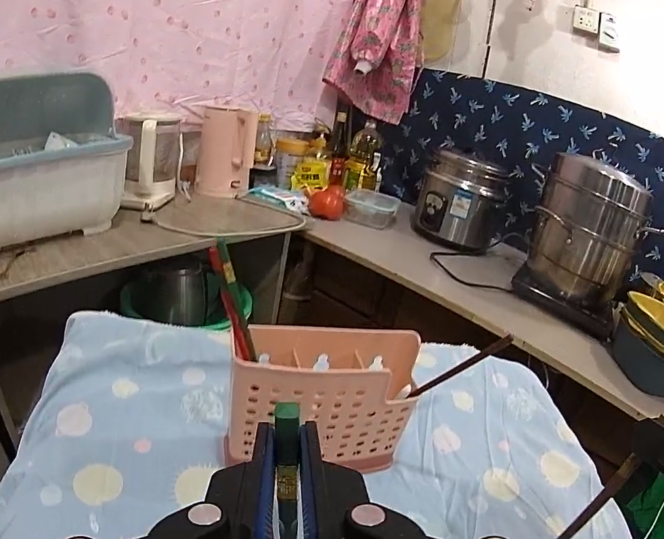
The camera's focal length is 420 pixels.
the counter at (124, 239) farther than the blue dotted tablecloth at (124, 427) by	33 centimetres
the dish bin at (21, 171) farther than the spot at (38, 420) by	17 centimetres
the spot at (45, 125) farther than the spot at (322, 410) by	34 centimetres
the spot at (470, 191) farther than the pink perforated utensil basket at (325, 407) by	71 centimetres
